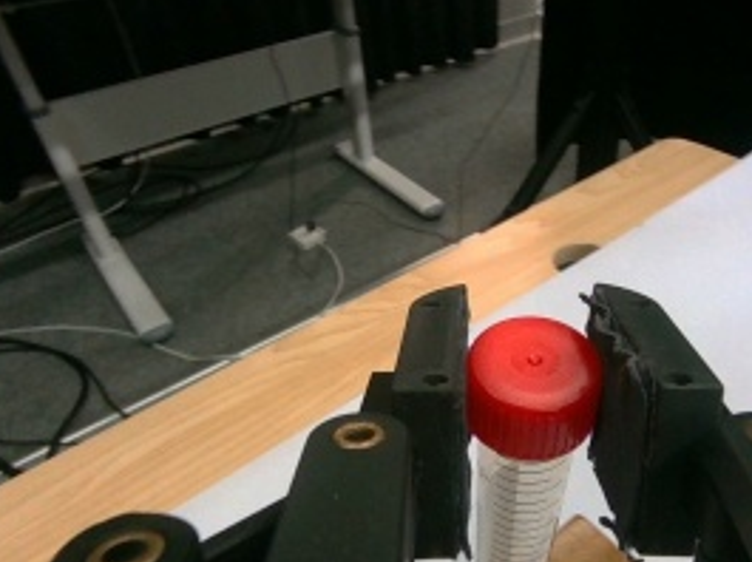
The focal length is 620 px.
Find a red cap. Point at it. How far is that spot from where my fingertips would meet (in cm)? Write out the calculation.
Where the fingertips would meet: at (523, 360), depth: about 11.4 cm
Red cap: at (532, 359), depth: about 8.7 cm
Ahead = object depth - fingertip depth = 8.7 - 11.4 = -2.7 cm
Right of the fingertips: about -0.1 cm
Down from the fingertips: about -0.2 cm
Distance = sqrt(ahead^2 + right^2 + down^2) = sqrt((-2.7)^2 + (-0.1)^2 + (-0.2)^2) = 2.7 cm
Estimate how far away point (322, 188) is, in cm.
178.4
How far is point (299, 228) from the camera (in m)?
1.636
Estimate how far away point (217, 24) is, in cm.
173.1
